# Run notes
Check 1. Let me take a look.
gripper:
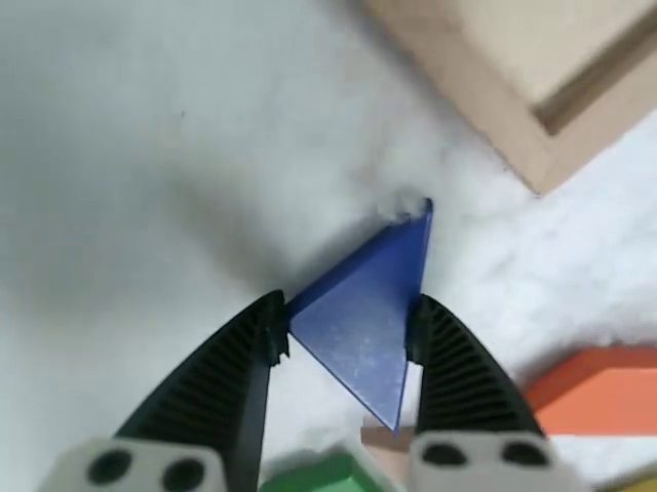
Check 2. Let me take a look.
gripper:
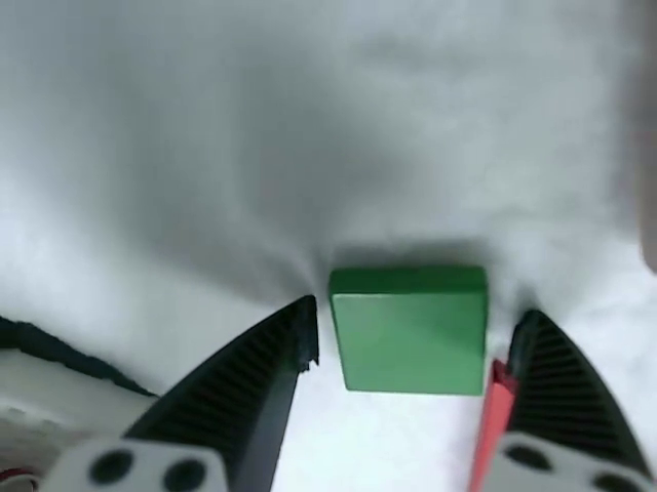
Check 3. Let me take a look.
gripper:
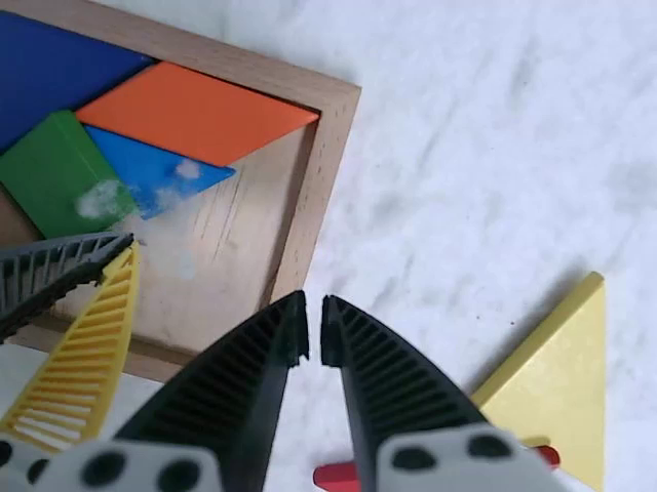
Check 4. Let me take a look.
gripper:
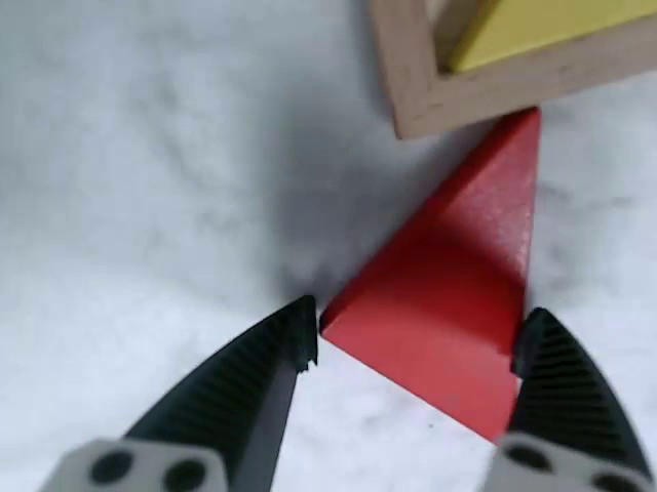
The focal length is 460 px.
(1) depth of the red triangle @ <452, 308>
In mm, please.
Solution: 126
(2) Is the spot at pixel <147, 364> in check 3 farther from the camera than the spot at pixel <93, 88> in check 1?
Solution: yes
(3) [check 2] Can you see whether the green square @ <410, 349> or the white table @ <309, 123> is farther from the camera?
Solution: green square
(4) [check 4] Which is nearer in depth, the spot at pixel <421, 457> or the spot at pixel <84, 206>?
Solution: spot at pixel <84, 206>
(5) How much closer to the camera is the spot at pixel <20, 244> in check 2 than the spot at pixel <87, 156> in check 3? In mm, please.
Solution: 28
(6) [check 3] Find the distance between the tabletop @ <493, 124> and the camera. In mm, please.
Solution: 160
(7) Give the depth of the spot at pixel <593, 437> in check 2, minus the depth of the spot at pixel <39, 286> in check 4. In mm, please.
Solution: -40
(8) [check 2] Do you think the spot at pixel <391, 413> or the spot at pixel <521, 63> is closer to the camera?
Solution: spot at pixel <521, 63>
